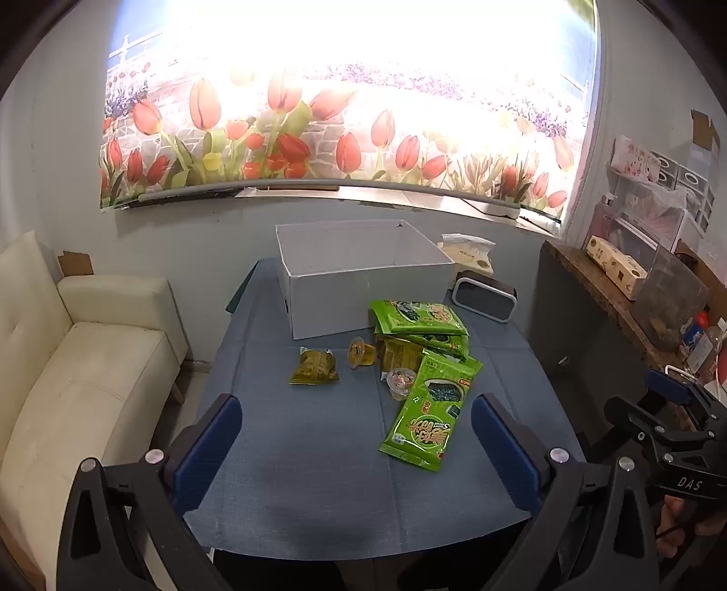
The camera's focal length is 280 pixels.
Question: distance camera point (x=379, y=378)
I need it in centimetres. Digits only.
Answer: 39

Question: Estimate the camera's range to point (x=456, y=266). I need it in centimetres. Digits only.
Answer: 57

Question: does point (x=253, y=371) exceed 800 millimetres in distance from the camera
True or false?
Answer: False.

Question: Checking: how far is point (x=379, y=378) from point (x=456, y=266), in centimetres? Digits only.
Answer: 32

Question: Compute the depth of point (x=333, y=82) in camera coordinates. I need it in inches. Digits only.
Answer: 18

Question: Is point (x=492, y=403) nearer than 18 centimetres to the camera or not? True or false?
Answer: True.

